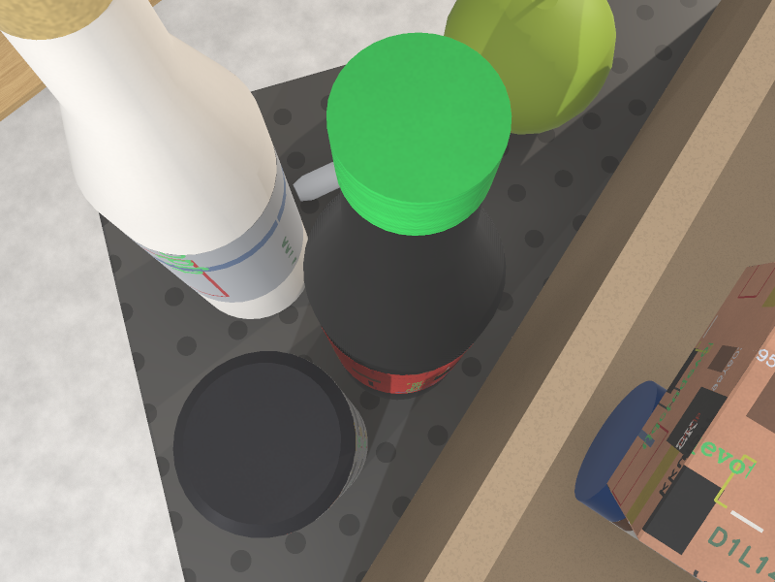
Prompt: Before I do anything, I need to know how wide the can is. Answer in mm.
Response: 52

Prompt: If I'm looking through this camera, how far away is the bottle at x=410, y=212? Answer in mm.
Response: 111

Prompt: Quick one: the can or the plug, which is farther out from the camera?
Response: plug

